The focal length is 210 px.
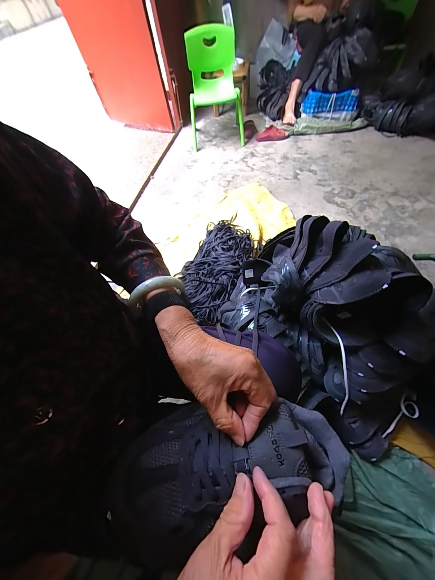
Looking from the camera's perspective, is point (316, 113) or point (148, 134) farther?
point (148, 134)

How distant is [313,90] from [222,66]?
0.616m

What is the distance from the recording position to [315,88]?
4.656ft

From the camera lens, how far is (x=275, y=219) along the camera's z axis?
1077 mm

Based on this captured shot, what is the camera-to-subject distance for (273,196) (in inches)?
46.50

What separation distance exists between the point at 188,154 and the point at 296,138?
0.779 metres

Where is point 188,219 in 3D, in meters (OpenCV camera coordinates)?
(-0.153, -0.374, 1.134)

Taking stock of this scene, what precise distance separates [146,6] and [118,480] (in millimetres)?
2340

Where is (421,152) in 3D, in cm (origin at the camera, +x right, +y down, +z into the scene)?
(126.0, -85.1, 131.1)

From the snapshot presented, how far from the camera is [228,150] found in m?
1.467

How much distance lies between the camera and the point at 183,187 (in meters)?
1.295

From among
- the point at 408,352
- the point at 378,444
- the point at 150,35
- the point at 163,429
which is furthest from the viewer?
the point at 150,35

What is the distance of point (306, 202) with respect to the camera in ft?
3.733

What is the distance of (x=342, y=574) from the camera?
489mm

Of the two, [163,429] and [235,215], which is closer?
[163,429]

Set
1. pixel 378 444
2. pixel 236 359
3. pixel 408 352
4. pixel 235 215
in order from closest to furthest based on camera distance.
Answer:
pixel 236 359 < pixel 408 352 < pixel 378 444 < pixel 235 215

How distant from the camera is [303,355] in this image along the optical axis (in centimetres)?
61.4

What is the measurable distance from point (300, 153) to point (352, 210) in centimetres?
61.8

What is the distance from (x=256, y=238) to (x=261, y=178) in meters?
0.554

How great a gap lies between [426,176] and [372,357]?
131.5 cm

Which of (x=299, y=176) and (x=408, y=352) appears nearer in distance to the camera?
(x=408, y=352)

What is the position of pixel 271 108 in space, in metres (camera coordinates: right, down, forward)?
(0.411, -1.377, 1.609)

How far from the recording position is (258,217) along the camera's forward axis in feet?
3.668
